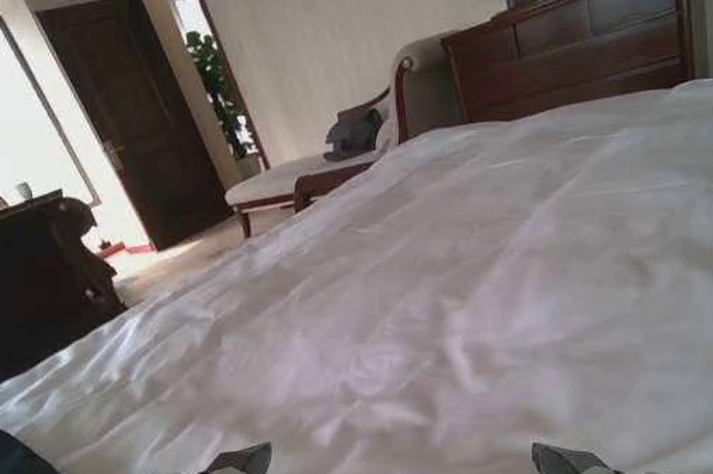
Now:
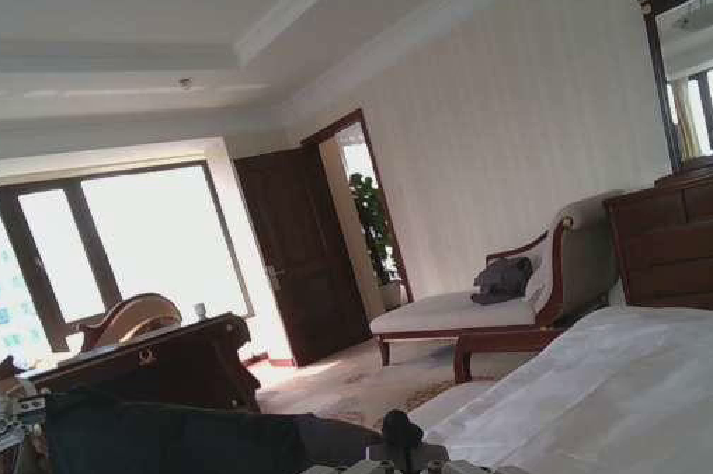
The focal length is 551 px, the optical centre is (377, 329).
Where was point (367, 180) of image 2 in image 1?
[206, 39]
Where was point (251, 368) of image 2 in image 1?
[108, 258]
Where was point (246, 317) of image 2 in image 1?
[92, 205]
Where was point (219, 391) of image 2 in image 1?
[67, 280]
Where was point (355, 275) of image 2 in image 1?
[207, 149]
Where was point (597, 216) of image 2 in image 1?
[437, 57]
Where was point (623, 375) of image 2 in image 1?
[425, 170]
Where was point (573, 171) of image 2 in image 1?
[415, 13]
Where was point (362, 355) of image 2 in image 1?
[224, 232]
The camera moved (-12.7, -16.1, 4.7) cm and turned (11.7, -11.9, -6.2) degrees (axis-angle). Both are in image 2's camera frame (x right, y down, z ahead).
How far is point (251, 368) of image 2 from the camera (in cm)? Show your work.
In image 1: (108, 258)
Lens distortion: small
Corrected for the turn = (108, 258) rotated by (-11.7, 11.9, 6.2) degrees = (243, 352)
Disparity in y = 352 - 368 = -16 px
Pixels from centre = 352 - 329 = 23 px
Depth = (focal length * move down - pixels from centre * move ahead) / disparity = (551 * (-16.1) - 23 * 4.7) / (-16) = (-8871.1 - 108.1) / (-16) = -8979.2 / (-16) = 561.2 cm
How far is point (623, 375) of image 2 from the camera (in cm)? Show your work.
In image 1: (425, 170)
Lens distortion: small
Corrected for the turn = (425, 170) rotated by (-11.7, 11.9, 6.2) degrees = (552, 295)
Disparity in y = 295 - 375 = -80 px
Pixels from centre = 295 - 329 = -34 px
Depth = (focal length * move down - pixels from centre * move ahead) / disparity = (551 * (-16.1) - (-34) * 4.7) / (-80) = (-8871.1 - (-159.8)) / (-80) = -8711.3 / (-80) = 108.9 cm
